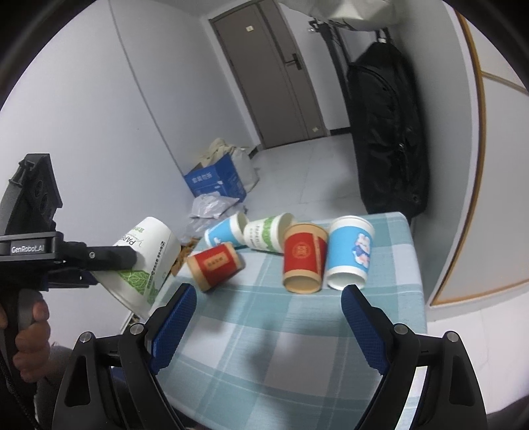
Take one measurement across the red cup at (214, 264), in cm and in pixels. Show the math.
True size: about 5.8 cm
Edges: (207, 249), (223, 281)
Size in the image = sqrt((223 - 207)^2 + (281 - 249)^2) = 36 px
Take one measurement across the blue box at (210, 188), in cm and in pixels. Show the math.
True size: about 34.5 cm
Edges: (195, 196), (238, 175)
Size in the image = sqrt((238 - 195)^2 + (196 - 175)^2) = 48 px
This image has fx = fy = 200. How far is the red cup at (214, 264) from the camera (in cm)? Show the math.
Depth = focal length * true size / size in the image = 200 * 5.8 / 36 = 32.2 cm
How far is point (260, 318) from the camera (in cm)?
26.2
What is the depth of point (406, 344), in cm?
5.7
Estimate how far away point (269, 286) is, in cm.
30.1
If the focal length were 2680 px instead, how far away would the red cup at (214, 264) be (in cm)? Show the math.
Depth = focal length * true size / size in the image = 2680 * 5.8 / 36 = 431.8 cm
